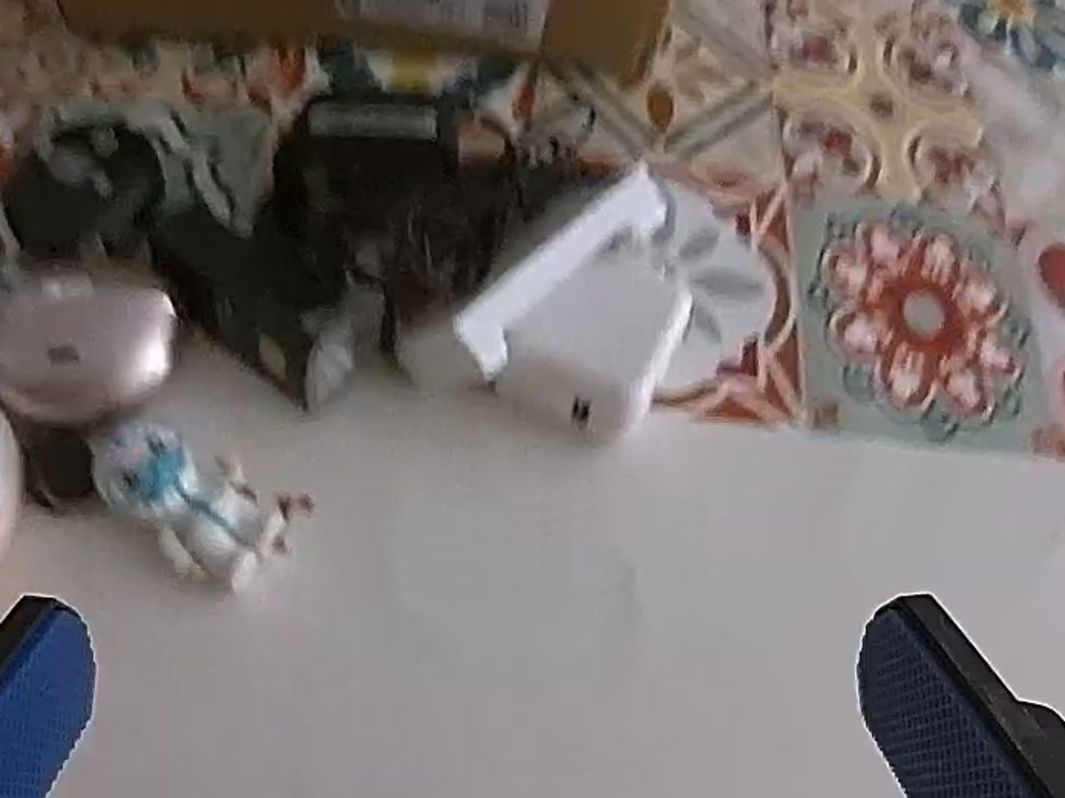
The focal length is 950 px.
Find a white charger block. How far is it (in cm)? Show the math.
Location: (593, 349)
Edge pixels: (556, 420), (634, 254)
Span in pixels = √((634 - 556)² + (420 - 254)²) = 183 px
True span ≈ 5.1 cm
Distance = focal length · true span / span in pixels = 950 · 5.1 / 183 = 26.5 cm
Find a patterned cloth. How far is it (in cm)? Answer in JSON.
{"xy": [976, 204], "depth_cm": 31.8}
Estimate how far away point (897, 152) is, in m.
0.33
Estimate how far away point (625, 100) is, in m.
0.34
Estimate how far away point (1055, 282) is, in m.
0.30
